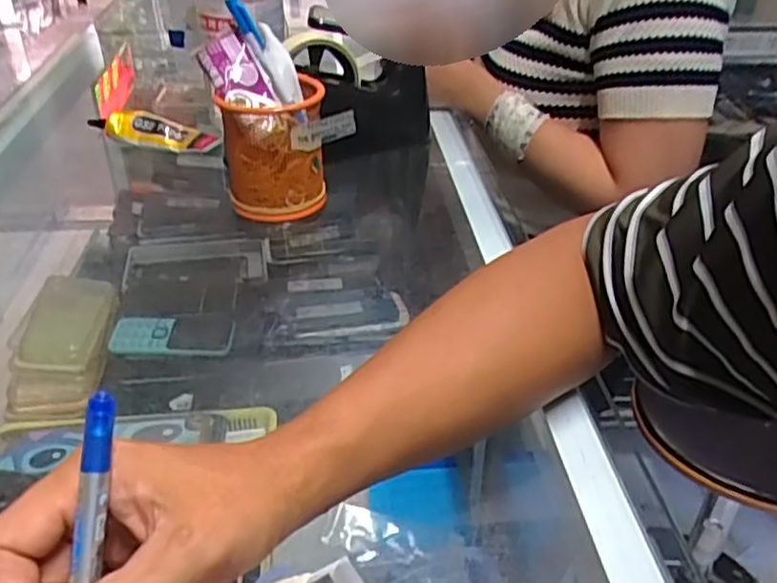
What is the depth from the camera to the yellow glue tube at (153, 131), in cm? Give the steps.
Edges: (87, 121), (220, 142)
Real size across the view ≈ 13.6 cm
Apparent size = √((220 − 87)² + (142 − 121)²) = 135 px
Focal length ≈ 720 px
Distance = focal length × real size ÷ apparent size = 720 × 13.6 ÷ 135 = 72.5 cm
